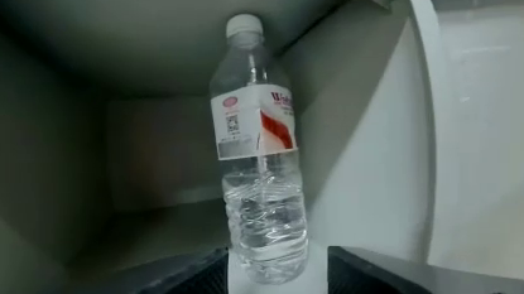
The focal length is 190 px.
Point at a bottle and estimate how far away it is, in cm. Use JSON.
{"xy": [250, 96], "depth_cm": 13.0}
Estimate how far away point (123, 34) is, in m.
0.126
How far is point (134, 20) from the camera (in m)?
0.113
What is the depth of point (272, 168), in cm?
13.7
